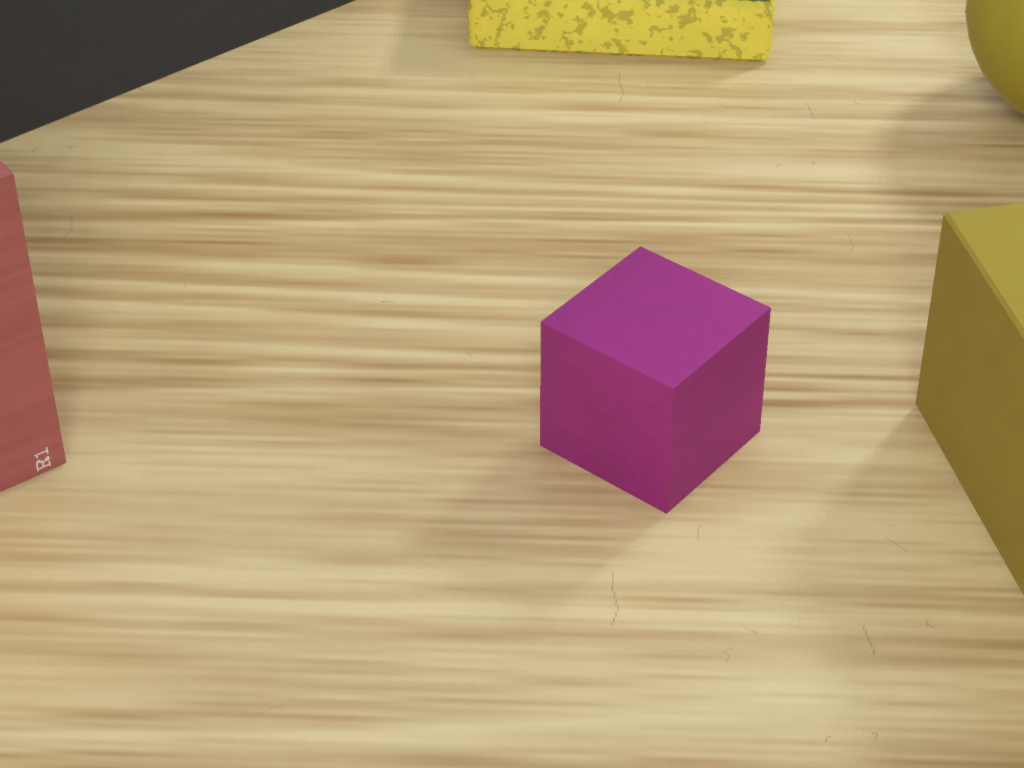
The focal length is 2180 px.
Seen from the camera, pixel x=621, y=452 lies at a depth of 18.7 in.
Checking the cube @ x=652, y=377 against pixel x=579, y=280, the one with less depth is the cube @ x=652, y=377.
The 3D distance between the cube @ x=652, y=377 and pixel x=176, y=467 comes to 4.4 in.
